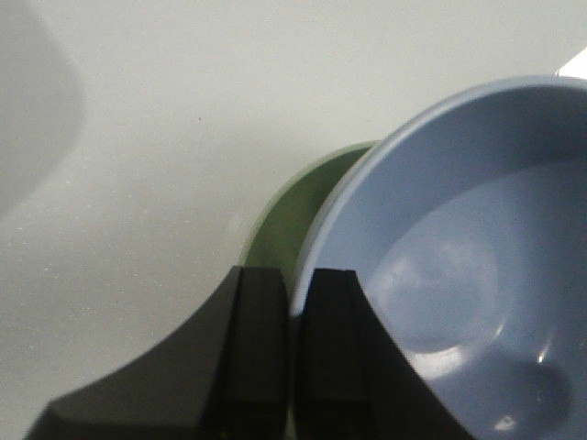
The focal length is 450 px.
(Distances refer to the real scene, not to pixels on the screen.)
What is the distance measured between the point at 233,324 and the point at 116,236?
144mm

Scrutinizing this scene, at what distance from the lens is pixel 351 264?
5.93 inches

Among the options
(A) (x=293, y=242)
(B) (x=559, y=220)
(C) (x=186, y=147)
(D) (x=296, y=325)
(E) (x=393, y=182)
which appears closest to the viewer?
(D) (x=296, y=325)

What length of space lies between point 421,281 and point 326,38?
0.477 feet

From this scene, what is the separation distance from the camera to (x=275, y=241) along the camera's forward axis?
0.20m

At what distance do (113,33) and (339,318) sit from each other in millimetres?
191

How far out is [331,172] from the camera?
8.61 inches

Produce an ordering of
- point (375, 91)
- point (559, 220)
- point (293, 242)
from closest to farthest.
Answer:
point (559, 220) < point (293, 242) < point (375, 91)

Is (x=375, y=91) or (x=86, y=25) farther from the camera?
(x=375, y=91)

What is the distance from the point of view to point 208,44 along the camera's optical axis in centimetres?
23.0

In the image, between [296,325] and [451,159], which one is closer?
[296,325]

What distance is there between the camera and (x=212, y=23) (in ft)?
0.76

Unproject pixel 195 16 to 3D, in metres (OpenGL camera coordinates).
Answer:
(-0.050, 0.093, -0.229)

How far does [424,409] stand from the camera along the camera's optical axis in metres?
0.07

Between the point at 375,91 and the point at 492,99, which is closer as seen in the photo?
the point at 492,99

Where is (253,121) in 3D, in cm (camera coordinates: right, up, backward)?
(-2.1, 4.0, -23.1)

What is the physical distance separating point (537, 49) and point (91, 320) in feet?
0.95

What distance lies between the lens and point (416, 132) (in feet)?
0.39

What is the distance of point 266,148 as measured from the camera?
0.23 meters

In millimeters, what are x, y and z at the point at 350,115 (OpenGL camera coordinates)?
(31, 46, -243)

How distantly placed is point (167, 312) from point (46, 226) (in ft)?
0.22

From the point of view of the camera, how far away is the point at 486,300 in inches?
6.48

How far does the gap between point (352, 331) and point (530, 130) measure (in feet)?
0.29
